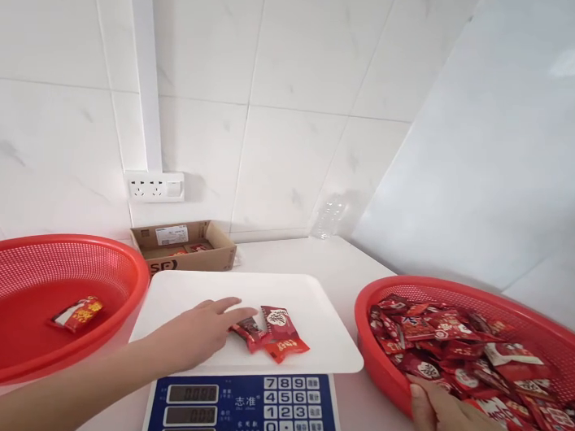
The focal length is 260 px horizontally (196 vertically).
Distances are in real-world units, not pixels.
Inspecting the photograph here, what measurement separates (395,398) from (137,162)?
640 millimetres

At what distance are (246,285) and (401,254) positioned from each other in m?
0.516

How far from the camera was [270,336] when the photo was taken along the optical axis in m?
0.332

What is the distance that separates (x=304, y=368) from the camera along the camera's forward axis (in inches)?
12.36

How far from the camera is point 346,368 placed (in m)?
0.326

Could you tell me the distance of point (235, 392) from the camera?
27.9 cm

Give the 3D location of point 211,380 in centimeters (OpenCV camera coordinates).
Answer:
(-9.1, 26.7, 27.6)

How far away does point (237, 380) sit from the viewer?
286mm

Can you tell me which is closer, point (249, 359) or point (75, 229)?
point (249, 359)

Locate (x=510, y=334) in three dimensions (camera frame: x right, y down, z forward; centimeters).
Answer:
(37.8, 27.8, 50.6)

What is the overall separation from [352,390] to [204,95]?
0.695 metres

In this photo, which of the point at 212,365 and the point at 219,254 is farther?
the point at 219,254

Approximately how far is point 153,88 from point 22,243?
0.430 m

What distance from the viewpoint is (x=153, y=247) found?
23.46 inches

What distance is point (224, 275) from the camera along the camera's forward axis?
0.454 m

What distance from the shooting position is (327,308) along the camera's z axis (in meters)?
0.420

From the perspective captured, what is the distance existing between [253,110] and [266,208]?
0.995 feet

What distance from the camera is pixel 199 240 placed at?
65.9 centimetres

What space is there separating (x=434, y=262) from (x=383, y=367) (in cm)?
45.5

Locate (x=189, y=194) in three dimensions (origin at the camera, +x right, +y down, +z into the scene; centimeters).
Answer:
(-23.6, -6.7, 58.8)
